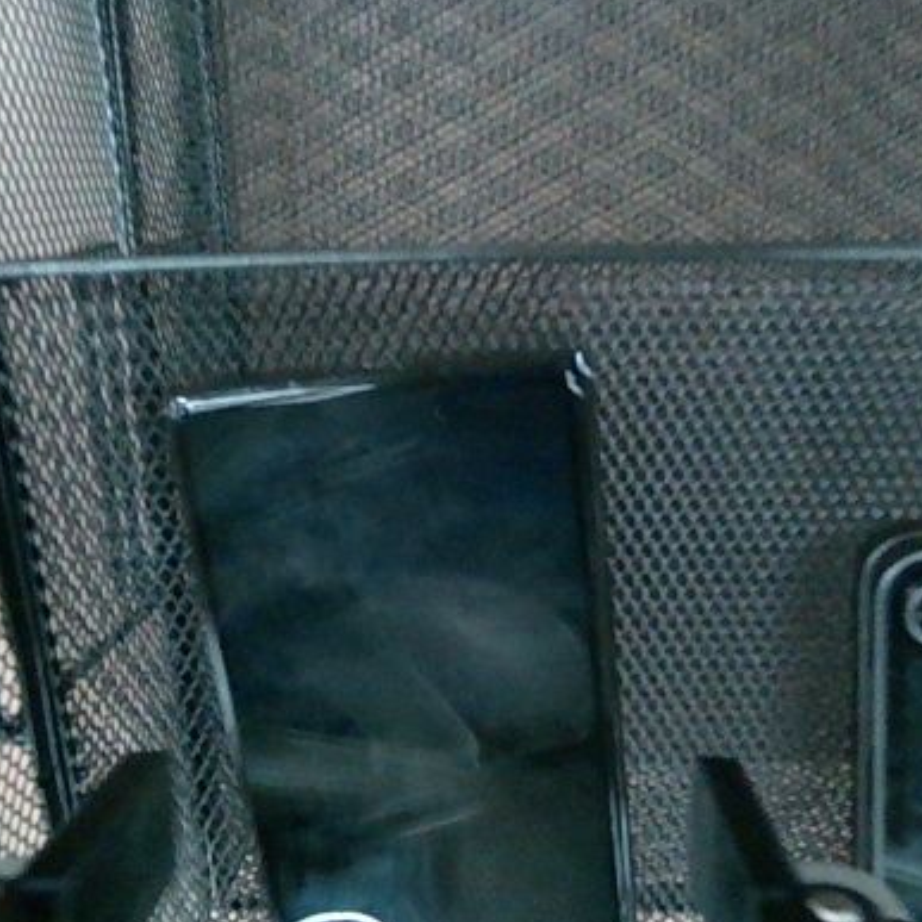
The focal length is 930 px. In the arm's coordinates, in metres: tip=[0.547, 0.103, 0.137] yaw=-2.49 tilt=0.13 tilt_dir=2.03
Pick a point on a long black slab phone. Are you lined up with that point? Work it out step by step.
Long black slab phone: at (399, 658)
Going straight down, the gripper lands at: (443, 763)
Offset right in the picture ≈ -0.006 m
Offset up in the picture ≈ 0.021 m
Picture right, in the arm's axes = (cos(yaw), sin(yaw)) = (cos(-2.49), sin(-2.49)) = (-0.795, -0.606)
Picture up, in the arm's axes = (-sin(yaw), cos(yaw)) = (0.606, -0.795)
Move = offset right * picture right + offset up * picture up = -0.006 * (-0.795, -0.606) + 0.021 * (0.606, -0.795) = (0.017, -0.013) m
Target = tip + move = (0.547, 0.103) + (0.017, -0.013) = (0.564, 0.090) m
Distance to move = sqrt(0.017^2 + (-0.013)^2) = 0.021 m
Lined up (within 0.02 m)? 0.021 >= 0.02, so no
